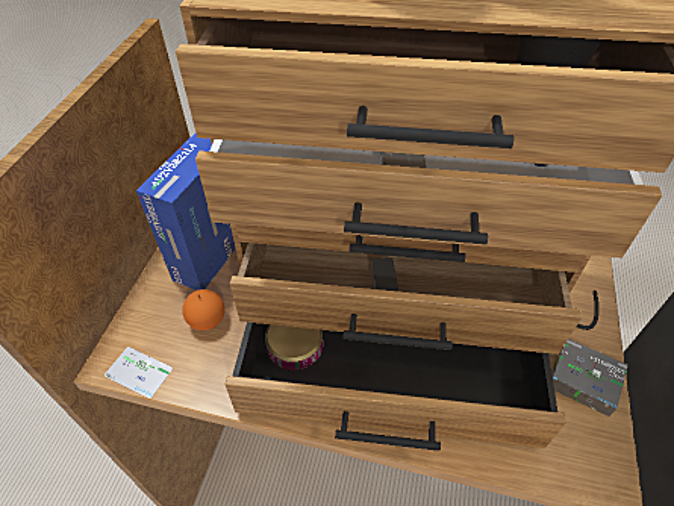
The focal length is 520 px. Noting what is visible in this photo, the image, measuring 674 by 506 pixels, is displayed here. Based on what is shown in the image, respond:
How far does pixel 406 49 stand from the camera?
588 mm

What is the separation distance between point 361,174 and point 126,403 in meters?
0.779

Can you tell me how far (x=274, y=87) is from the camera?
434 millimetres

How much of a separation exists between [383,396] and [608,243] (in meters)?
0.314

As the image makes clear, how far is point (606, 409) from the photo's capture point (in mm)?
722

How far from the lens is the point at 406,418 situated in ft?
2.211

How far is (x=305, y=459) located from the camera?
1.576 meters

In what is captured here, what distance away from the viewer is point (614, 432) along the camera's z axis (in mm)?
717

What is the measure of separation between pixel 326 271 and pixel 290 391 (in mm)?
185

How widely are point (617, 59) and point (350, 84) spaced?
1.040ft

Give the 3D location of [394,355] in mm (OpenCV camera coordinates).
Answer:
(86, 154, 782)

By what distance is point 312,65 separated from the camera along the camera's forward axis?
414 mm

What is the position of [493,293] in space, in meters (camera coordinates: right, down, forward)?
(0.220, 0.057, 0.733)

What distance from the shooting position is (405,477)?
1541 mm

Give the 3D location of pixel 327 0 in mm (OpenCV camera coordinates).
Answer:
(-8, -222, 454)

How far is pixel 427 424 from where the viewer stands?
68.1 cm
